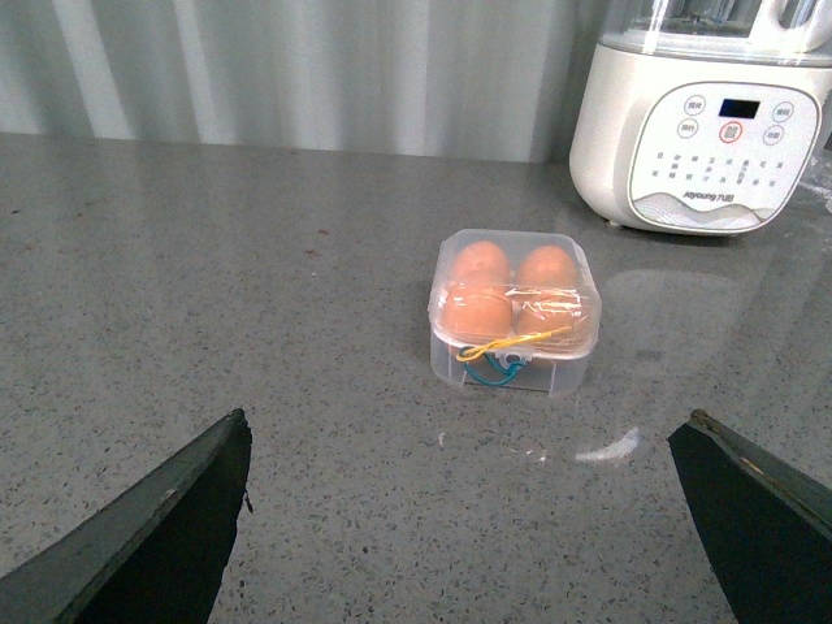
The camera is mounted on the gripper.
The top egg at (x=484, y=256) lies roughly 24.6 cm from the fingertips.
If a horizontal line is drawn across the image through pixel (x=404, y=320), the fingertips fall below it.
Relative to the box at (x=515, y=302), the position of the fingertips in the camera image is lower.
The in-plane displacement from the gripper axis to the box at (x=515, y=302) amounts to 4.8 cm to the right and 6.9 cm down.
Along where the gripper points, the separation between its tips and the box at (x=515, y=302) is 18.3 cm.
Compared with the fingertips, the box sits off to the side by 4.8 cm to the right.
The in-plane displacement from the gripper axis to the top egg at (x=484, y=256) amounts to 3.7 cm to the right and 6.4 cm down.
